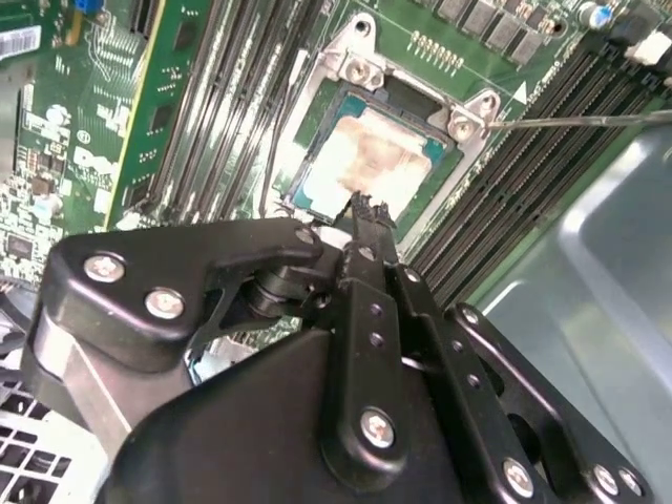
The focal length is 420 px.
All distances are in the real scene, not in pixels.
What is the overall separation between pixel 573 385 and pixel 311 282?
0.113 meters

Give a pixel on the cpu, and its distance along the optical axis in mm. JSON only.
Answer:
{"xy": [362, 158], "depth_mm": 167}

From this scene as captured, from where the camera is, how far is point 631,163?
0.171 m

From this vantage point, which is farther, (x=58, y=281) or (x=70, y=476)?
(x=70, y=476)

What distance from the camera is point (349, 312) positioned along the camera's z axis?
0.087 metres

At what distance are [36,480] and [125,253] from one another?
216mm

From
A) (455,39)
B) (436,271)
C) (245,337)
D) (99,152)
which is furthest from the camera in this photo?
(245,337)

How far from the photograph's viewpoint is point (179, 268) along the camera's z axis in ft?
0.258

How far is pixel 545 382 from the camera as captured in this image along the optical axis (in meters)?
0.103

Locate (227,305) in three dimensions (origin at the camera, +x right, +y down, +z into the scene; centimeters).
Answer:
(-2.5, 1.3, 9.9)

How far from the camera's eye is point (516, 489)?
6.4 centimetres

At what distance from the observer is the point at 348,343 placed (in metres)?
0.078

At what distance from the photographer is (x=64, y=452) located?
22.7cm

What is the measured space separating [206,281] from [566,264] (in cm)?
16.0

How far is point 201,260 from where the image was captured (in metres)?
0.084

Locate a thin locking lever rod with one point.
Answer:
(588,118)

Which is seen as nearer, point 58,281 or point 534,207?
point 58,281

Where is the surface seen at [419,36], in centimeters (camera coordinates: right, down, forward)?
(3.0, -7.6, 14.7)

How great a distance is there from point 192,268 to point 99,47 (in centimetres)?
11.9
